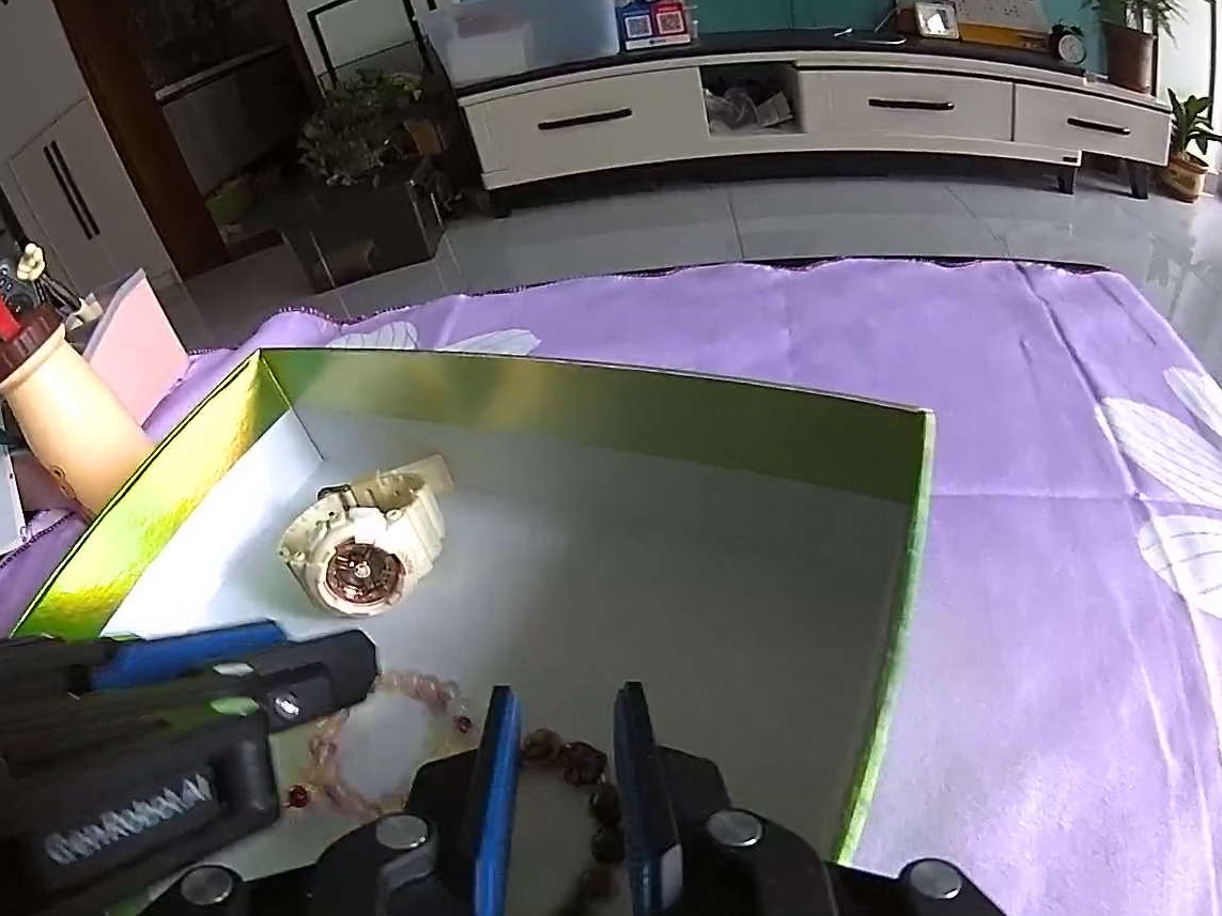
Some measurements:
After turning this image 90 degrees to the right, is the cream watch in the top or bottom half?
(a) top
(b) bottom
a
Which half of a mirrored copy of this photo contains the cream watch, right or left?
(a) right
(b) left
a
